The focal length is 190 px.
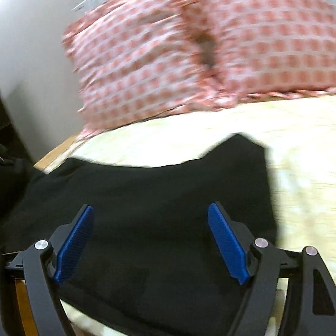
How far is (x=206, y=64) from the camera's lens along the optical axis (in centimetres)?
47.2

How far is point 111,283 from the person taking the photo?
13.4 centimetres

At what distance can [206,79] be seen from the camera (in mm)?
437

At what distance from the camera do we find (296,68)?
0.292 m

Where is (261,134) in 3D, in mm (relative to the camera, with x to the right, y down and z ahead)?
(141, -48, 257)

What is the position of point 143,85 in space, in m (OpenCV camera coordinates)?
(-0.063, -0.220, 0.465)

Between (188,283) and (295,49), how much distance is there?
44.1cm

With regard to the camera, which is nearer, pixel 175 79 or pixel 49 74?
pixel 175 79

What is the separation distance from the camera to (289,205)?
14.5cm

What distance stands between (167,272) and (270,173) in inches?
5.68

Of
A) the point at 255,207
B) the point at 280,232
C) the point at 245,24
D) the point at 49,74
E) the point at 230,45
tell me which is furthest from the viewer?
the point at 49,74

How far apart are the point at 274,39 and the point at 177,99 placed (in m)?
0.283

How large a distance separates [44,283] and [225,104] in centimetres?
42.0

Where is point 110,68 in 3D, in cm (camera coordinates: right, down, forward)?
(-16.6, -29.2, 48.0)

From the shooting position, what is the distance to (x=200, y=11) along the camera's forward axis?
14.70 inches

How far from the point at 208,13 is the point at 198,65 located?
15.4cm

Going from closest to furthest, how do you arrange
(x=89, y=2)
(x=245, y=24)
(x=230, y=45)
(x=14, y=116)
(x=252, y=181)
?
1. (x=252, y=181)
2. (x=245, y=24)
3. (x=230, y=45)
4. (x=89, y=2)
5. (x=14, y=116)

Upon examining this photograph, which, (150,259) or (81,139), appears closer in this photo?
(150,259)

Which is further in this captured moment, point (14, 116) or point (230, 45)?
point (14, 116)

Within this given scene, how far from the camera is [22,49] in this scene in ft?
1.979

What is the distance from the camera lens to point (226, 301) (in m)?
0.099

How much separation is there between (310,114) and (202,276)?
1.000ft

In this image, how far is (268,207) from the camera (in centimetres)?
14.9
